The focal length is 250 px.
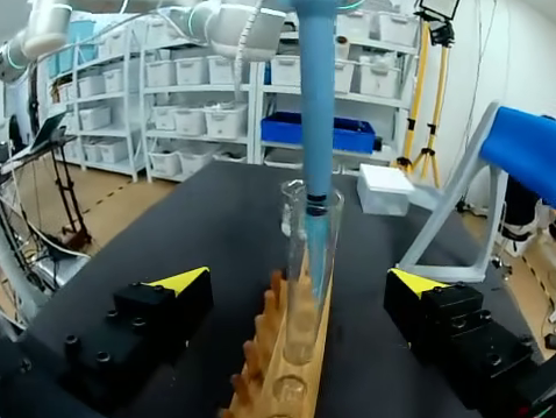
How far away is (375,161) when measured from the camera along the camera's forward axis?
208.6 centimetres

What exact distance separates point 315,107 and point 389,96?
5.850 ft

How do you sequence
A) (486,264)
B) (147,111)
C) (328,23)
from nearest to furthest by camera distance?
(328,23) → (486,264) → (147,111)

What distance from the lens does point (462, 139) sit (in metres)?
1.878

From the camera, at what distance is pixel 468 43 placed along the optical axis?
140.8 centimetres

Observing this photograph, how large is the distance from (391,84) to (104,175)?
10.470ft

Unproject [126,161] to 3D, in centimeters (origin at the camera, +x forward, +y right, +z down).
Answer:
(255.7, -187.7, -53.1)

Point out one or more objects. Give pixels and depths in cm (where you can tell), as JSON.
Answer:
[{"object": "wooden rack", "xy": [273, 404]}, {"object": "test tube", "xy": [301, 252], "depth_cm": 10.0}]

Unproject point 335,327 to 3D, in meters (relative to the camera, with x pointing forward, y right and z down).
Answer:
(0.259, 0.064, 0.141)

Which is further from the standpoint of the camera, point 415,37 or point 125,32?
point 125,32

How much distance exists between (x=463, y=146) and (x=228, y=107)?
2275 mm

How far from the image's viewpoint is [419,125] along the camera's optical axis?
192.5cm

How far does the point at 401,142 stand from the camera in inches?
77.02

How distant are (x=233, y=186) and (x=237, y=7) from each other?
40.5 centimetres

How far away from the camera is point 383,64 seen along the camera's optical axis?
1.272 meters

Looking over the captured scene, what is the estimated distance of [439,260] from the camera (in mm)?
351

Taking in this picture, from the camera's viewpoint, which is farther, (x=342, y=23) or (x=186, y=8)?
(x=342, y=23)

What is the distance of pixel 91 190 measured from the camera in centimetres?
213.7
